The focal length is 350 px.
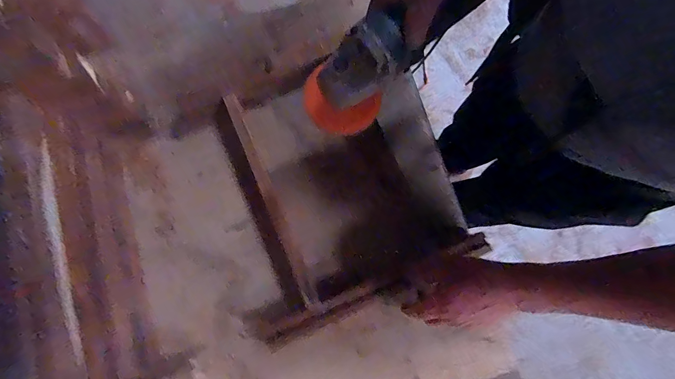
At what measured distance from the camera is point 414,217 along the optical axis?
0.519m

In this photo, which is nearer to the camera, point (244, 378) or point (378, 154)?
point (244, 378)

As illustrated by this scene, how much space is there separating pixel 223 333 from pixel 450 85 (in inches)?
43.73

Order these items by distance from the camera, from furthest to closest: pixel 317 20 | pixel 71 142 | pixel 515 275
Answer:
pixel 317 20 > pixel 71 142 > pixel 515 275

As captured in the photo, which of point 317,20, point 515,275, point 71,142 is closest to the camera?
point 515,275

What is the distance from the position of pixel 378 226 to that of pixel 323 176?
0.371ft

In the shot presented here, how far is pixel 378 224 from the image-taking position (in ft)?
1.724

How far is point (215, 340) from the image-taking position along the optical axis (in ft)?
1.566

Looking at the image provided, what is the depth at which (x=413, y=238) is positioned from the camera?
1.664 feet

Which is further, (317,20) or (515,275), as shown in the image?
(317,20)

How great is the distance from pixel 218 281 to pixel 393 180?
0.297 m

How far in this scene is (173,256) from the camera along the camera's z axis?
1.660 ft

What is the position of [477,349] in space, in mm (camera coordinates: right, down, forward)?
(190, 217, 477)

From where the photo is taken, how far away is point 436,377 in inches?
18.49

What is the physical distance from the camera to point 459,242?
0.488 meters

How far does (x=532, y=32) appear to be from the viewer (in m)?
0.417

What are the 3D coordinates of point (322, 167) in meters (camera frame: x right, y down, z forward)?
(-0.023, -0.034, 0.549)

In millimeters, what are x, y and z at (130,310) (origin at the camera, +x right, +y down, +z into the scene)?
(-265, 155, 450)

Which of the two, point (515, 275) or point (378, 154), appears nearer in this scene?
point (515, 275)

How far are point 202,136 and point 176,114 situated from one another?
50 millimetres

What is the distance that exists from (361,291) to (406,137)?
23.9 centimetres

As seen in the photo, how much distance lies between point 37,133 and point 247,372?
0.383 m

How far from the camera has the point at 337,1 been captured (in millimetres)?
576
